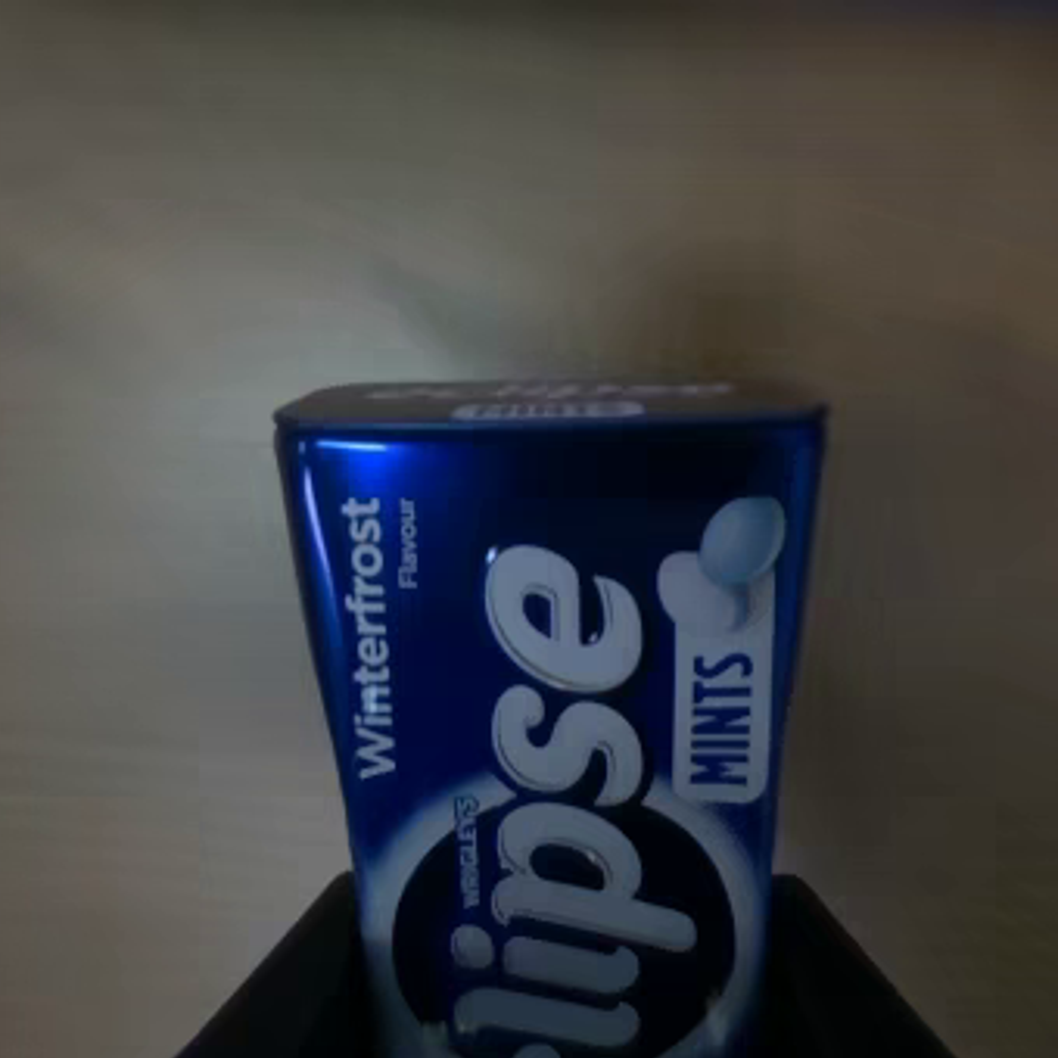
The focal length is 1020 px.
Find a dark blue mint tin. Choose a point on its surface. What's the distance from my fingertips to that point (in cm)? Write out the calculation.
Where the fingertips would meet: at (595, 883), depth ≈ 9.9 cm
Dark blue mint tin: at (552, 530), depth ≈ 6.8 cm
Forward = object depth - fingertip depth = 6.8 - 9.9 = -3.1 cm
Right of the fingertips ≈ -0.3 cm
Down from the fingertips ≈ -3.3 cm
Distance = √(forward² + right² + down²) = √((-3.1)² + (-0.3)² + (-3.3)²) = 4.5 cm
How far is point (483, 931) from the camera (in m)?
0.07
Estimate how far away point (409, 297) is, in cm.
18.6
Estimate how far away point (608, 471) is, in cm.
6.8
